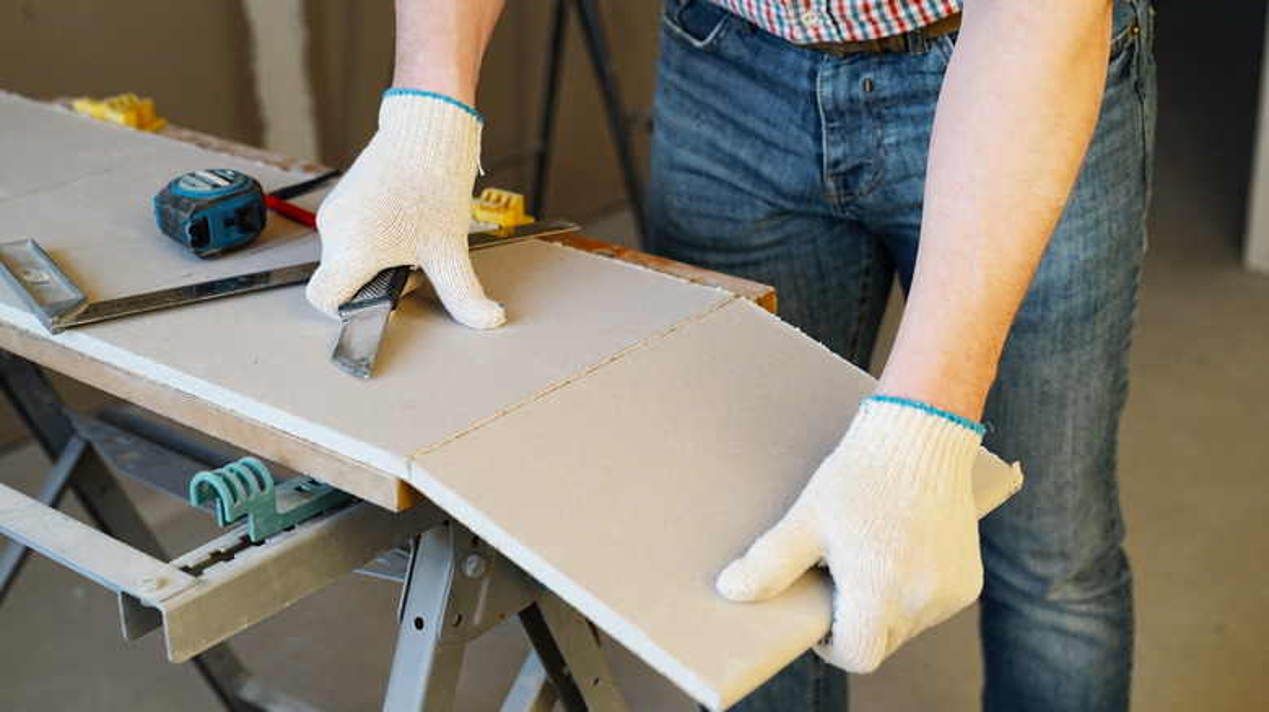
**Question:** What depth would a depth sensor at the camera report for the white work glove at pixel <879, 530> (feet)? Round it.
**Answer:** approx. 4ft

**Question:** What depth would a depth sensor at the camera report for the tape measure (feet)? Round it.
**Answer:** approx. 5ft

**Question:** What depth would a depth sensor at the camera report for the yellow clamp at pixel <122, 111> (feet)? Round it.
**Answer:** approx. 6ft

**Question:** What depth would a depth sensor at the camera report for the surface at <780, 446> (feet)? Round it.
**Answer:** approx. 4ft

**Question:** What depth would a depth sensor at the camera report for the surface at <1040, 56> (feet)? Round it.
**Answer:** approx. 4ft

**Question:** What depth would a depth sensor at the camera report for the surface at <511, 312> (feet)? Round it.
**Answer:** approx. 5ft

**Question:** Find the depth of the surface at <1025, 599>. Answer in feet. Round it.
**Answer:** approx. 5ft

